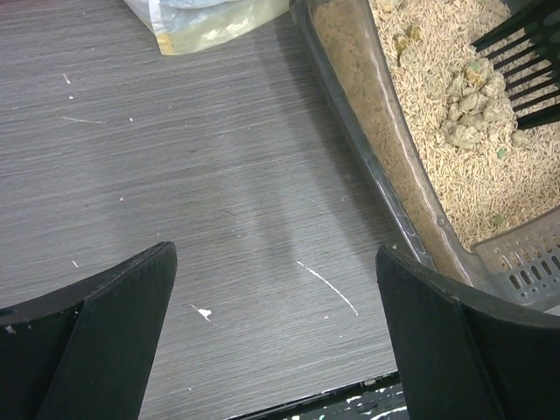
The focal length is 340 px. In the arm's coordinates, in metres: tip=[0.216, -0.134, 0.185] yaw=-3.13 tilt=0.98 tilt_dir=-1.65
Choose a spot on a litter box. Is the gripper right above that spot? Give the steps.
Litter box: pixel (514, 266)
Where the gripper would land: (252, 245)
Error right in the image ≈ 0.202 m
Error up in the image ≈ -0.014 m
Image right, in the arm's axes = (cos(yaw), sin(yaw)) = (cos(-3.13), sin(-3.13)) = (-1.000, -0.012)
Image up, in the arm's axes = (-sin(yaw), cos(yaw)) = (0.012, -1.000)
Move = error right · image right + error up · image up = 0.202 · (-1.000, -0.012) + (-0.014) · (0.012, -1.000) = (-0.202, 0.012) m
New position = tip + move = (0.216, -0.134) + (-0.202, 0.012) = (0.014, -0.122) m
Length of the move = √((-0.202)² + 0.012²) = 0.202 m
Lined up (within 0.02 m)? 0.202 ≥ 0.02, so no
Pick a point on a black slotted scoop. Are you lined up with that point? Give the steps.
Black slotted scoop: pixel (537, 17)
Where the gripper would land: (252, 245)
Error right in the image ≈ 0.228 m
Error up in the image ≈ 0.190 m
Image right, in the arm's axes = (cos(yaw), sin(yaw)) = (cos(-3.13), sin(-3.13)) = (-1.000, -0.012)
Image up, in the arm's axes = (-sin(yaw), cos(yaw)) = (0.012, -1.000)
Move = error right · image right + error up · image up = 0.228 · (-1.000, -0.012) + 0.190 · (0.012, -1.000) = (-0.226, -0.193) m
New position = tip + move = (0.216, -0.134) + (-0.226, -0.193) = (-0.010, -0.327) m
Length of the move = √((-0.226)² + (-0.193)²) = 0.297 m
Lined up (within 0.02 m)? 0.297 ≥ 0.02, so no
